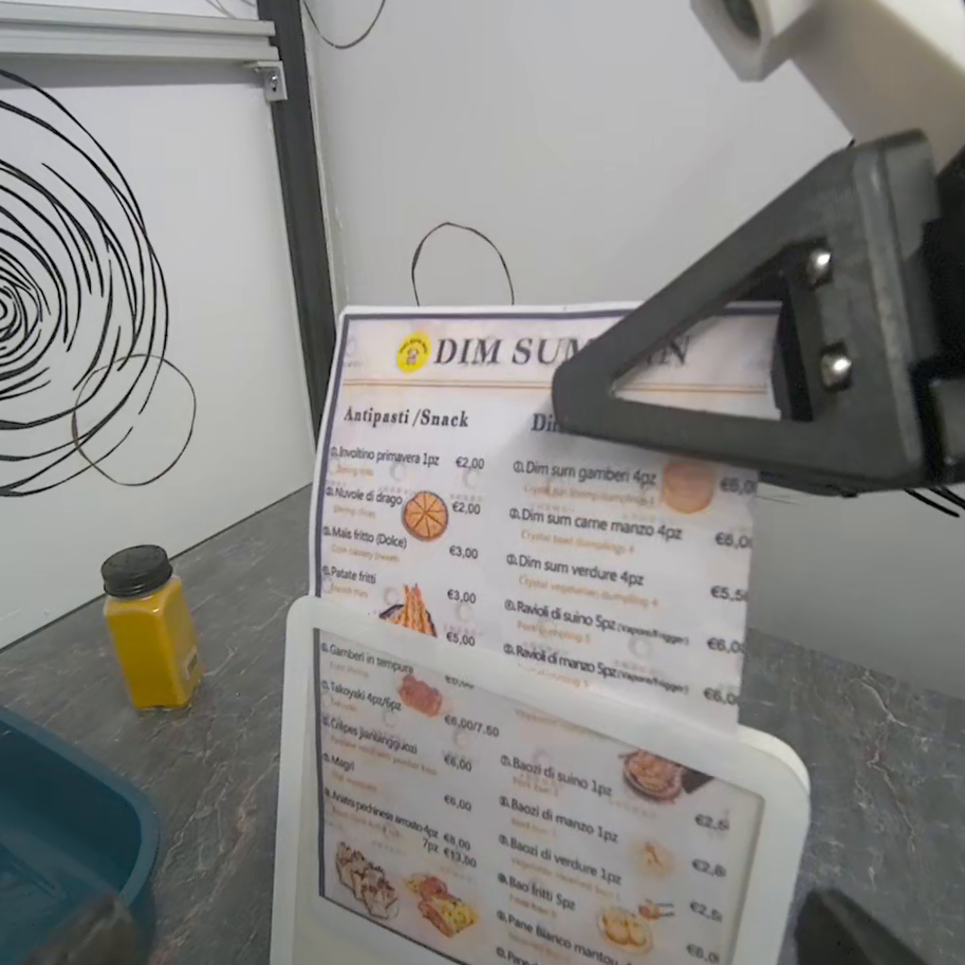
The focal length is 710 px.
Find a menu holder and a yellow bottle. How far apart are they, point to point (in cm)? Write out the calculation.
Menu holder: at (536, 869), depth ≈ 21.0 cm
Yellow bottle: at (148, 617), depth ≈ 47.2 cm
Difference in the image plane ≈ 23.3 cm
Depth difference = 47.2 - 21.0 = 26.2 cm
Straight-line distance = sqrt(difference in the image plane^2 + depth difference^2) = sqrt(23.3^2 + 26.2^2) = 35.1 cm
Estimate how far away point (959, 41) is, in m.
0.14
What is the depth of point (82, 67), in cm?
56.7
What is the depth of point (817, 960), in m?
0.09
